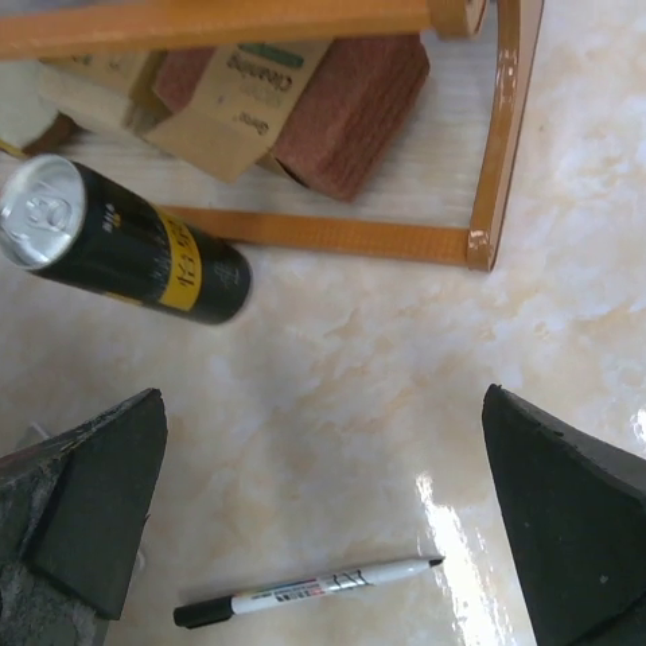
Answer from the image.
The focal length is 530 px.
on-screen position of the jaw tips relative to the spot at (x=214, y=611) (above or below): Above.
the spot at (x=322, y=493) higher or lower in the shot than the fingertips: Lower.
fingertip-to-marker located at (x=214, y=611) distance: 23.2 cm.
